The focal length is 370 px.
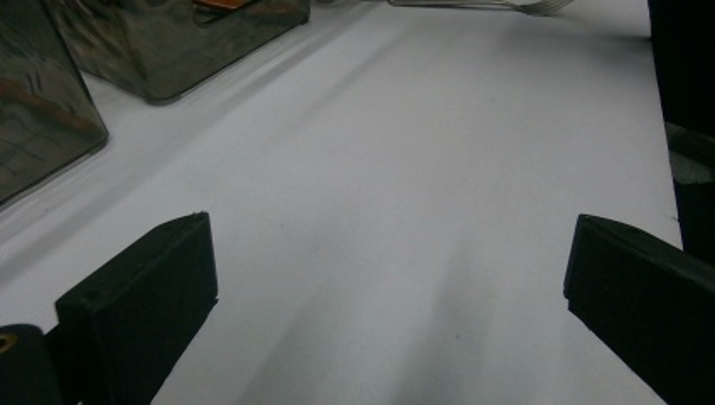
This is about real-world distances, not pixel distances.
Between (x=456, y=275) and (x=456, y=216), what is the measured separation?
3.2cm

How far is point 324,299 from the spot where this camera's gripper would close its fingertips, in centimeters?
4.2

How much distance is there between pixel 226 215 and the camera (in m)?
0.155

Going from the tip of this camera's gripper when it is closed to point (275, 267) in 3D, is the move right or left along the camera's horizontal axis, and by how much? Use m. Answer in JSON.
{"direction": "left", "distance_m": 0.041}

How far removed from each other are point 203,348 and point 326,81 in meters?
0.169

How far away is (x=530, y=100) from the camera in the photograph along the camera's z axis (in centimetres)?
24.5

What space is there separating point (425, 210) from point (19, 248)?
161mm

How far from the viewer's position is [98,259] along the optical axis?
0.135 metres

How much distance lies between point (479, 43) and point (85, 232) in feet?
0.956

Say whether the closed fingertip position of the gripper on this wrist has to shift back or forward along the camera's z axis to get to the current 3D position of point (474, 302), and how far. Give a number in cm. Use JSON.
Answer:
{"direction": "forward", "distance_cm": 2.8}

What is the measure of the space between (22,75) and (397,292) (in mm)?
159

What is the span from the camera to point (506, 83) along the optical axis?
10.07 inches

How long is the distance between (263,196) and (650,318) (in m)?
0.139

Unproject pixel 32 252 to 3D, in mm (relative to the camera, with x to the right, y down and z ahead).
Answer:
(-120, 18, 134)

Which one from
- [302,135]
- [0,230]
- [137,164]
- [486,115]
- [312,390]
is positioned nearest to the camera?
[312,390]

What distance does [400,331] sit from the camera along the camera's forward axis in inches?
5.15

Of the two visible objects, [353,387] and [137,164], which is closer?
[353,387]

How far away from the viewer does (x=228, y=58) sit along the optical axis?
22.2 cm

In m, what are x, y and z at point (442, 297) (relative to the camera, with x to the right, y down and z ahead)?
(0.033, 0.037, 0.141)

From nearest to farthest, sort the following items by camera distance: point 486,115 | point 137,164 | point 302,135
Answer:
point 137,164, point 302,135, point 486,115

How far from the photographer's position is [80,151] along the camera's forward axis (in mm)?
163

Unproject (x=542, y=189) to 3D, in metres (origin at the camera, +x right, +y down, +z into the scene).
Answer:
(0.095, -0.007, 0.188)

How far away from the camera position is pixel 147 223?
0.148 meters

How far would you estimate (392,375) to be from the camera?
0.121m

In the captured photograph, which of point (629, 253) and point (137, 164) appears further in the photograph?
point (137, 164)

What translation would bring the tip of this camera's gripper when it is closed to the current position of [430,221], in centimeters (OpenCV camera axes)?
(2.4, 0.1, 5.2)
